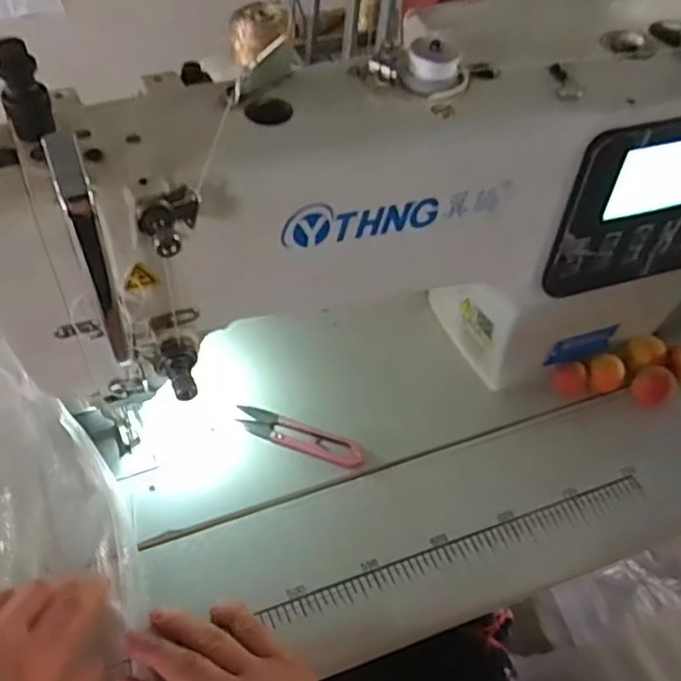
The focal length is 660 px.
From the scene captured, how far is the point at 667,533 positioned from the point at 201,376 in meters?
0.353

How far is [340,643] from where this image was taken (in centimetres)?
38.4

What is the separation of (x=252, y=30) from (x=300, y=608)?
1723 millimetres

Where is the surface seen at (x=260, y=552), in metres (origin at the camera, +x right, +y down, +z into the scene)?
(-0.052, 0.139, 0.406)

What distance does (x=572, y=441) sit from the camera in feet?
1.578

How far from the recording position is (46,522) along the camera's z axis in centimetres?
39.7

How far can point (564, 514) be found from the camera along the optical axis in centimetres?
45.1

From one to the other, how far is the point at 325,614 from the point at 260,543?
6.1 cm

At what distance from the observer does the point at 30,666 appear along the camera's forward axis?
0.286 metres

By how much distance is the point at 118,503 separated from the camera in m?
0.410

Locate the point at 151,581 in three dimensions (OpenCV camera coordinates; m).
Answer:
(-0.119, 0.152, 0.387)

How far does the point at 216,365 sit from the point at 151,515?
131 mm

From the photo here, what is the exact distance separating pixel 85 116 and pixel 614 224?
287mm

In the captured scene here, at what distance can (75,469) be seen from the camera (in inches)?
16.25

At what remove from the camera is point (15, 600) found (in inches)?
12.66

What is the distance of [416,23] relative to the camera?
1.369ft

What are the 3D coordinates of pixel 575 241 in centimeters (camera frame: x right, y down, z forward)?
(13.0, -5.1, 39.4)
